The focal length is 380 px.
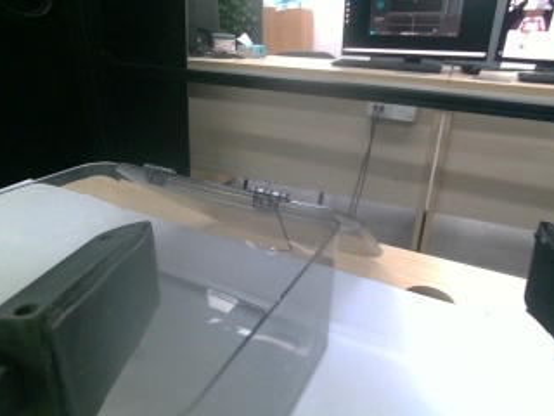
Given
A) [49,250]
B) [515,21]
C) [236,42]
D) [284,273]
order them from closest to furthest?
[284,273] → [49,250] → [515,21] → [236,42]

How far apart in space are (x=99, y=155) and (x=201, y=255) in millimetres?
1355

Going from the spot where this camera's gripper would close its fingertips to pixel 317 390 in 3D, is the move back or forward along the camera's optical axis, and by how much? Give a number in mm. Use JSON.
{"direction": "forward", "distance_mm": 125}

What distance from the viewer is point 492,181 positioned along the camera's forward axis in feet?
4.20

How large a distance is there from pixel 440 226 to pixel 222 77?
1227mm

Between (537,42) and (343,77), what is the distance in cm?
73.5

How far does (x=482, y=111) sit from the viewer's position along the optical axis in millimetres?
886

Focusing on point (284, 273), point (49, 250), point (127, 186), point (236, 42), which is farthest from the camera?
point (236, 42)

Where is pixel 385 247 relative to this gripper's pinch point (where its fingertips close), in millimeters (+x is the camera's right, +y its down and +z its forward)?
(109, 39, 320)

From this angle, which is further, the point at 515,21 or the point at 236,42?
the point at 236,42

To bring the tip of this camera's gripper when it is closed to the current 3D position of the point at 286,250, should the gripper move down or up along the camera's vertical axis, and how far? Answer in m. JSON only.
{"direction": "down", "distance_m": 0.026}

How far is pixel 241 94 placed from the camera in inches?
61.77

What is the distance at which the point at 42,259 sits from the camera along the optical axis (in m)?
0.38

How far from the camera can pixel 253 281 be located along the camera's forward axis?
31.8 centimetres

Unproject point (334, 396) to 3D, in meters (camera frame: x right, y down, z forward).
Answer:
(0.037, 0.118, 0.233)

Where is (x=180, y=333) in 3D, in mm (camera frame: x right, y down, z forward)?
(-71, 93, 286)

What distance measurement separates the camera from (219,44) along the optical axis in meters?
1.95

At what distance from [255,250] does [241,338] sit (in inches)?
2.63

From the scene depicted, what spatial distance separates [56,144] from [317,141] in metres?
0.96

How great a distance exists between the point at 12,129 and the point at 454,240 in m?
1.77

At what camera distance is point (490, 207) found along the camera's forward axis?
51.93 inches

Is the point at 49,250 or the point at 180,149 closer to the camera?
the point at 49,250

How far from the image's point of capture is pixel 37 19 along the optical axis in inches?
49.89

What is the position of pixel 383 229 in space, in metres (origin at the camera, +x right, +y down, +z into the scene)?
(0.509, 0.103, 1.758)

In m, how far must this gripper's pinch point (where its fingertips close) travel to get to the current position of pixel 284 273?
0.19

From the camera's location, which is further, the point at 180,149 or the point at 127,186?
the point at 180,149

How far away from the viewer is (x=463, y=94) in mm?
894
